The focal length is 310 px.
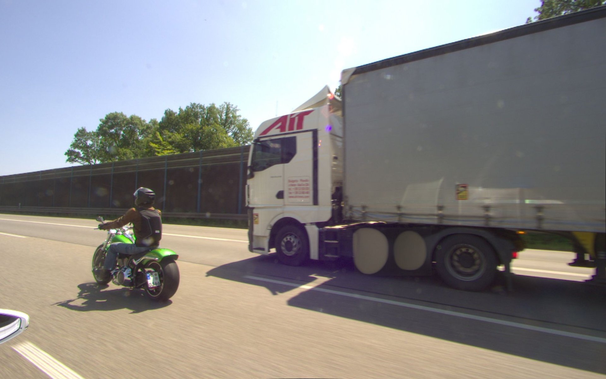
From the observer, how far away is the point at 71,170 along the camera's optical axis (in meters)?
33.0

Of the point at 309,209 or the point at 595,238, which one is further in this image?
the point at 309,209

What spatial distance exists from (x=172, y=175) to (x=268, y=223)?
18826mm

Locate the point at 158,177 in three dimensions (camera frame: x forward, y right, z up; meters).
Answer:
(24.65, -11.55, 1.36)

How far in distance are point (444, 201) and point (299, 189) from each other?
9.89 ft

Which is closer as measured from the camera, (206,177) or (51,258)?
(51,258)

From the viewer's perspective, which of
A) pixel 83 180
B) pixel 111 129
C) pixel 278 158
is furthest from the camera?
pixel 111 129

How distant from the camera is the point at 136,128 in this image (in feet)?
216

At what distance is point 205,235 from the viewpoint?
13.1m

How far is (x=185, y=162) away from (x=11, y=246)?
1383cm

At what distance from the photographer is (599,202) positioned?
4179mm

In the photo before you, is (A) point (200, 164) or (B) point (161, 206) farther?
(A) point (200, 164)

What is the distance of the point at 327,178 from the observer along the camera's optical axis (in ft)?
21.3

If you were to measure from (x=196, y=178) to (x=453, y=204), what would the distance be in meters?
19.8

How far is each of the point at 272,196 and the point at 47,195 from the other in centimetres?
4053

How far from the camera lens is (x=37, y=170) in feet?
124

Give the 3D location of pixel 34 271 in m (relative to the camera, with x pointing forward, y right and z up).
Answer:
(6.50, -5.65, -1.53)

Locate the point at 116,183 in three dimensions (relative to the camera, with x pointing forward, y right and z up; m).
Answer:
(28.02, -16.91, 1.07)

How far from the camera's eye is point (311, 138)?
22.4 ft

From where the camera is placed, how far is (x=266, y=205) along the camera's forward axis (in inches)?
294

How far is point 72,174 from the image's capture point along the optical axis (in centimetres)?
3290

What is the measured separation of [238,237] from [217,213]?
6.90 meters

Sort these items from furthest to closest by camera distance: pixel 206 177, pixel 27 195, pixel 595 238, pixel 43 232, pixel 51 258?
pixel 27 195, pixel 206 177, pixel 43 232, pixel 51 258, pixel 595 238
